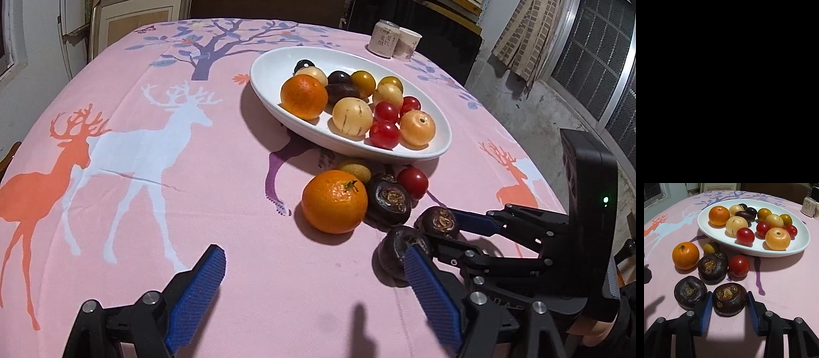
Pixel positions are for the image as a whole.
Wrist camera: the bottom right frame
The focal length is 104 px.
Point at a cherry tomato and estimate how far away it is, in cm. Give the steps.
Position in the image: (738, 265)
Endpoints: (739, 254), (739, 277)
Apparent span = 277 - 254 = 23 px
Actual span ≈ 3.0 cm
Depth = focal length · actual span / apparent span = 104 · 3.0 / 23 = 13.6 cm
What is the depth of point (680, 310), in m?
0.116
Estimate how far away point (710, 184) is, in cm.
111.8
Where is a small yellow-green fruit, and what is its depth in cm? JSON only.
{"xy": [711, 247], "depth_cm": 15.6}
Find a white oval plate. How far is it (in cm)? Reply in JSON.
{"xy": [801, 247], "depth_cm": 13.5}
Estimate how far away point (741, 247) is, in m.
0.130
